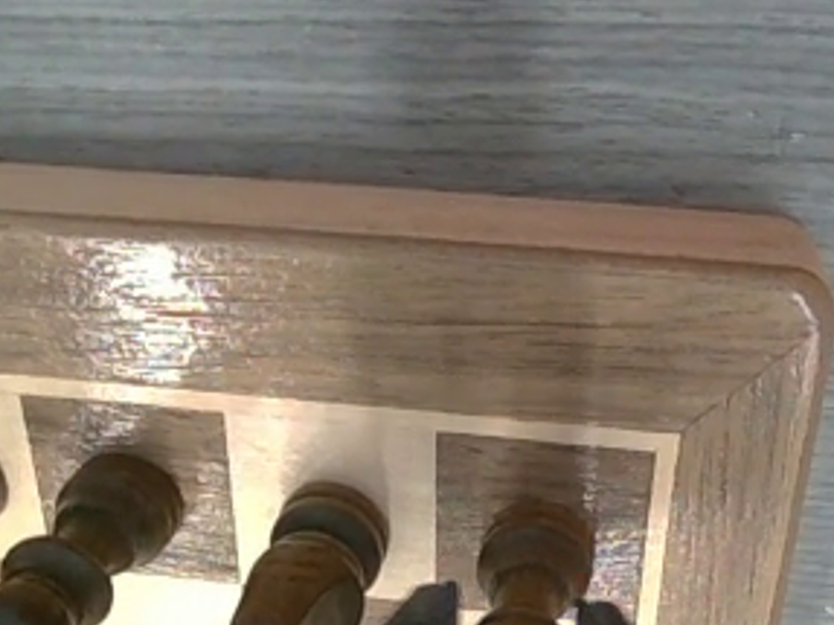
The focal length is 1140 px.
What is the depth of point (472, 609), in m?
0.17
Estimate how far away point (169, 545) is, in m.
0.17
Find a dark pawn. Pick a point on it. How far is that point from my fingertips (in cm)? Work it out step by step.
Where the fingertips would meet: pixel (511, 616), depth ≈ 14.9 cm
Dark pawn: pixel (117, 507), depth ≈ 15.9 cm
Ahead = object depth - fingertip depth = 15.9 - 14.9 = 1.0 cm
Right of the fingertips ≈ -5.5 cm
Down from the fingertips ≈ -1.4 cm
Straight-line distance = sqrt(ahead^2 + right^2 + down^2) = sqrt(1.0^2 + (-5.5)^2 + (-1.4)^2) = 5.8 cm
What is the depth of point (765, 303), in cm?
14.6
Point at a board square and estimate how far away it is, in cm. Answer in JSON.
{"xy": [486, 472], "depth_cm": 16.2}
